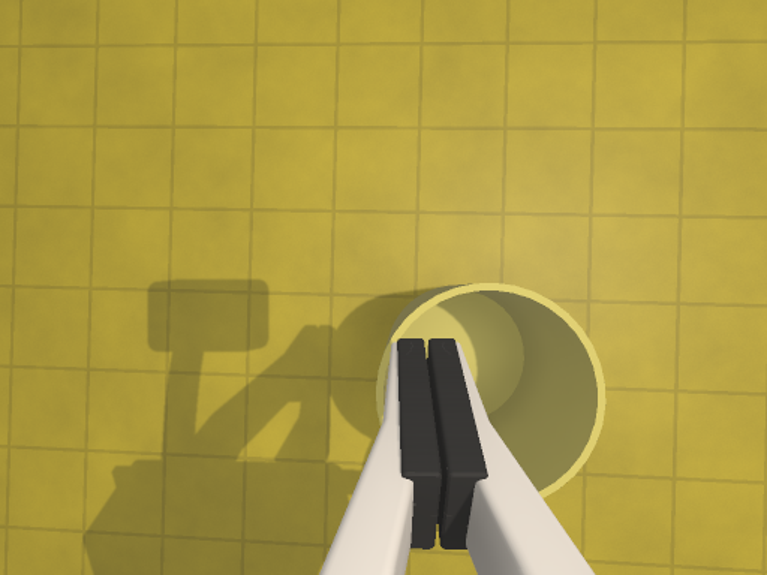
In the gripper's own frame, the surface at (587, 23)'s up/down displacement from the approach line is 3.9 inches up.
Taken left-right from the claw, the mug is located 2.9 inches right.
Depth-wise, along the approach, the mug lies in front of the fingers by 4.3 inches.
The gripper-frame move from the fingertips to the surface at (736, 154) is 8.2 inches right, 1.1 inches up and 6.9 inches forward.
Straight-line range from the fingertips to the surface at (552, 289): 6.9 inches.
